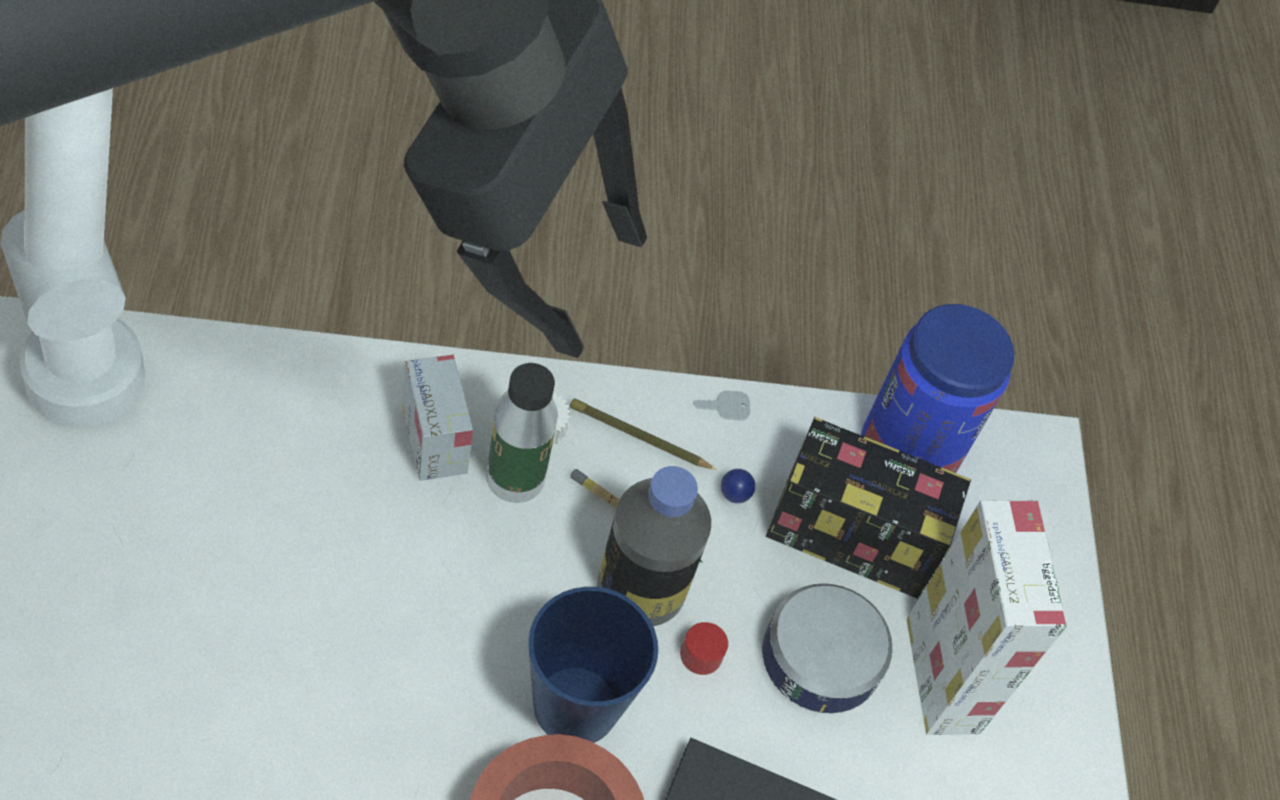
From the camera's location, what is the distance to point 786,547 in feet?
4.05

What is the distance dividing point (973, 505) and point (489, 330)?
1001 mm

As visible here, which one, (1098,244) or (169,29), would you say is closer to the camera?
(169,29)

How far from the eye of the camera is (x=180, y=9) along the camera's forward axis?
52.8cm

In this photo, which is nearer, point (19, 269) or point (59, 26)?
point (59, 26)

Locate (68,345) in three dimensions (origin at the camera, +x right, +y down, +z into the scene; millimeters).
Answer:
(-381, -36, 1145)

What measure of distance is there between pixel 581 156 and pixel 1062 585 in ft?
4.11

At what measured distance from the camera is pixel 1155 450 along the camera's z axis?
221.6cm

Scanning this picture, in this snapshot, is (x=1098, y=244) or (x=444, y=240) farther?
(x=1098, y=244)

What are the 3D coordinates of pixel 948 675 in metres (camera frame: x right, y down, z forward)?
(0.203, 0.181, 1.127)

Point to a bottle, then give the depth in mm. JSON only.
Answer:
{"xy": [657, 542], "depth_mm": 1098}

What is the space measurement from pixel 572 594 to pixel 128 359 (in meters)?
0.37

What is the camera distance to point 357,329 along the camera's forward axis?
2134 millimetres

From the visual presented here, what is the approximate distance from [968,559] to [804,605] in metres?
0.13

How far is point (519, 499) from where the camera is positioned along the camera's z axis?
1217 mm

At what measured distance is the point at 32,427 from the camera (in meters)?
1.20

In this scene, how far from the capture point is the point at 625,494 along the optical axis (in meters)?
1.12

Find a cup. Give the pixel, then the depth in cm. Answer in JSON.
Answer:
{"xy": [589, 660], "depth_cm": 114.5}

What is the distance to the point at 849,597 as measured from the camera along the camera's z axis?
3.867 ft
